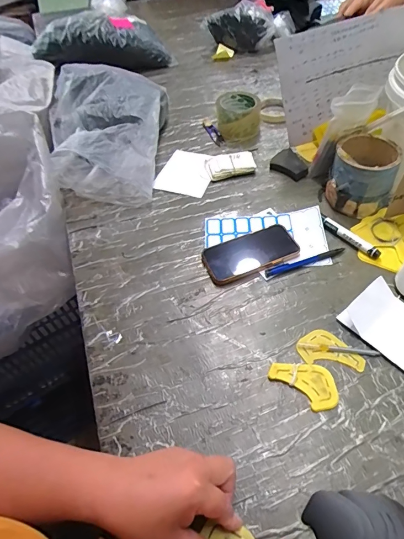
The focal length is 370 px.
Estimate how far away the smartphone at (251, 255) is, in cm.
58.5
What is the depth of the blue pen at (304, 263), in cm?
58.1
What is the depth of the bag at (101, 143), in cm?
71.4
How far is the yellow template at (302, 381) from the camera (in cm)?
44.9
